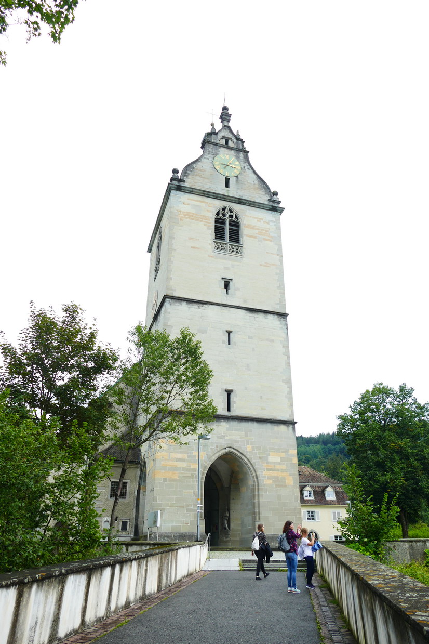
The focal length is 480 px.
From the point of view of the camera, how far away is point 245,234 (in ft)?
95.6

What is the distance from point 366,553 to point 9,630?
11.0 metres

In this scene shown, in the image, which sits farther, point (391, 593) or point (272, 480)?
point (272, 480)

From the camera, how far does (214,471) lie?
2709 centimetres

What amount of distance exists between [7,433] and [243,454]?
55.0ft

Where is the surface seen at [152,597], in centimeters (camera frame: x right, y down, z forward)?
(-110, 489, 857)

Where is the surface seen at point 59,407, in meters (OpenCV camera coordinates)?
(-6.43, 3.53, 20.02)

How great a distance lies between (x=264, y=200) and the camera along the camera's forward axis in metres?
30.8

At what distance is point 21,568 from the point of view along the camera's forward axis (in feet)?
20.9

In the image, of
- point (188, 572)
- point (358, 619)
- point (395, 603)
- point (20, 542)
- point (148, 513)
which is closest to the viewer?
point (395, 603)

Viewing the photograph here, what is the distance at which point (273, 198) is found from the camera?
1220 inches

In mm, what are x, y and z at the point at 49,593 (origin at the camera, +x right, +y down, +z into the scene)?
(-1677, 2754, 4895)

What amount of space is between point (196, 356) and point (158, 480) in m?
6.32

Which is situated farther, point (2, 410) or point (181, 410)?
point (181, 410)

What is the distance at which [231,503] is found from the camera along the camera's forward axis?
2492cm

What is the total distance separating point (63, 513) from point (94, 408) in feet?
45.7

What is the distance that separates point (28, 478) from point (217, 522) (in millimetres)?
21704

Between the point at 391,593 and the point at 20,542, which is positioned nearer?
the point at 391,593

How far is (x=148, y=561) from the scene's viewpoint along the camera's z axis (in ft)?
28.0

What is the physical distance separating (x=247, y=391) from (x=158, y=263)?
11.2m

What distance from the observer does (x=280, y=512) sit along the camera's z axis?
73.5 ft

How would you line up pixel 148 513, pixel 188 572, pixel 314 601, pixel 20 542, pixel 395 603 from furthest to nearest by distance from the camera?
pixel 148 513 → pixel 188 572 → pixel 314 601 → pixel 20 542 → pixel 395 603

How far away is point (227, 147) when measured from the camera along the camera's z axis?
105 feet
